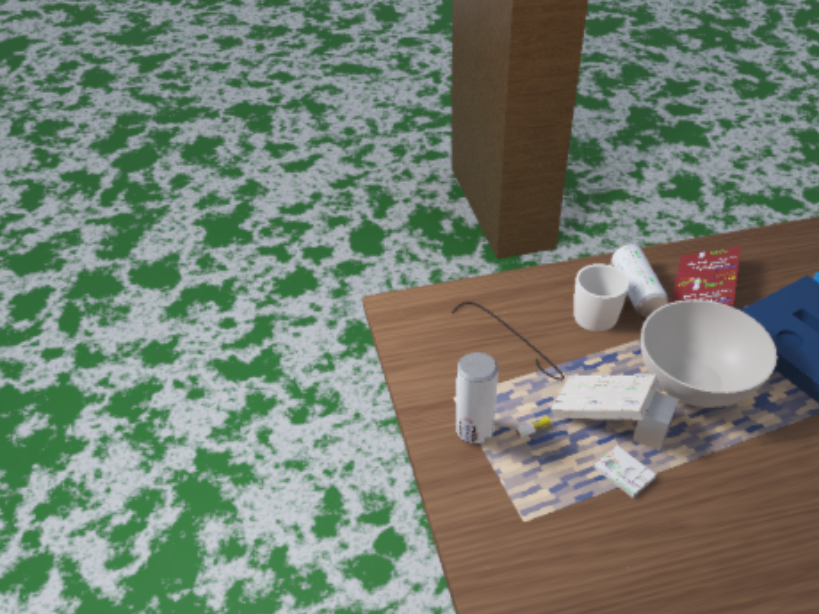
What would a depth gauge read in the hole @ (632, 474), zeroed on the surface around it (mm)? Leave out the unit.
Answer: 4
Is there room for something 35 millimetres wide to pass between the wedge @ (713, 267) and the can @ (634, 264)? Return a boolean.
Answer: false
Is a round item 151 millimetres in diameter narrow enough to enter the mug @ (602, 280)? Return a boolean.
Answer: false
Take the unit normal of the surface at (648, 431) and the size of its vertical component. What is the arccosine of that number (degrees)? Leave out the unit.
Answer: 90
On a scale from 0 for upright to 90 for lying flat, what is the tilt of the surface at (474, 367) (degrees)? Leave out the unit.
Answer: 88
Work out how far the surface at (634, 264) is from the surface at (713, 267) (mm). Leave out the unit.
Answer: 144
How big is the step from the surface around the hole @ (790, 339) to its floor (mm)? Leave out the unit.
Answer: 8
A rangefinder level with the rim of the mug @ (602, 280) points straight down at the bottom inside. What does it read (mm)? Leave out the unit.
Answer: 71
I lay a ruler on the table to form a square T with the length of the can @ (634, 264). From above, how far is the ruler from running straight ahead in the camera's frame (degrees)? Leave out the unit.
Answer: 82
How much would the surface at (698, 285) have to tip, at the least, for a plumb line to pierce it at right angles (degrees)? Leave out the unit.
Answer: 25
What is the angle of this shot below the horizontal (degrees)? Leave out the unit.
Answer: 42
